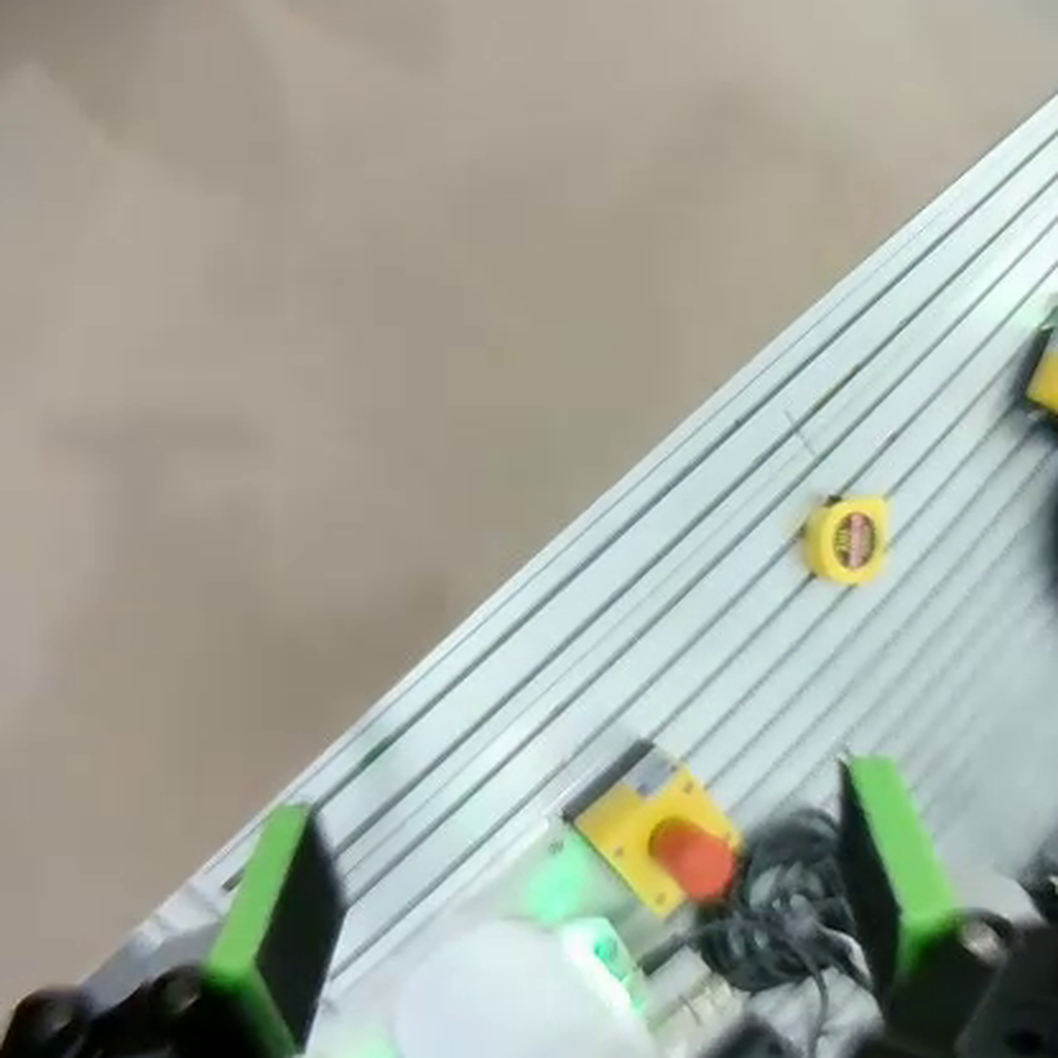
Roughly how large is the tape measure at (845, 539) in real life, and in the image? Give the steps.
Real size ≈ 5.7 cm
Opposite edges: (845, 498), (845, 582)
Apparent size = 582 - 498 = 84 px
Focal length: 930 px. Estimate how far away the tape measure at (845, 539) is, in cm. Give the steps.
Distance from the camera = focal length · real size / apparent size = 930 · 5.7 / 84 = 63.1 cm
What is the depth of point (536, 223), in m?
0.384
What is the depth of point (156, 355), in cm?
32.9
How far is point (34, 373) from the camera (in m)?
0.310
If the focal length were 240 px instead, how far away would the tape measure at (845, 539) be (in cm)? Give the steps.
Distance from the camera = focal length · real size / apparent size = 240 · 5.7 / 84 = 16.3 cm
